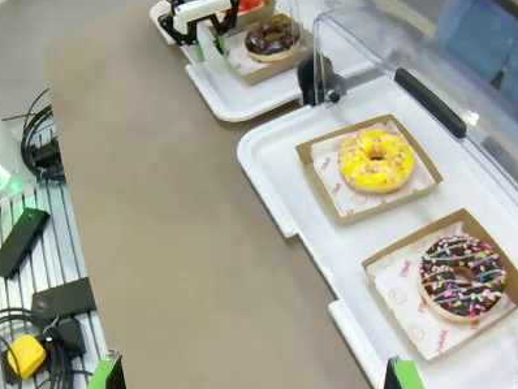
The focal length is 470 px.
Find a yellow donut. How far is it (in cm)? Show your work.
Pixel: (376, 156)
Edge pixels: (340, 161), (413, 161)
Size in pixels = 413 - 340 = 73 px
Actual size ~ 9.1 cm
Depth = focal length * actual size / size in pixels = 470 * 9.1 / 73 = 58.6 cm
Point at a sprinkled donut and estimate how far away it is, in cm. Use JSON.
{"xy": [462, 273], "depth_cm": 43.5}
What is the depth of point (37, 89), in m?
2.371
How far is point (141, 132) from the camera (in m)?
0.720
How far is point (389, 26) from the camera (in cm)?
45.4
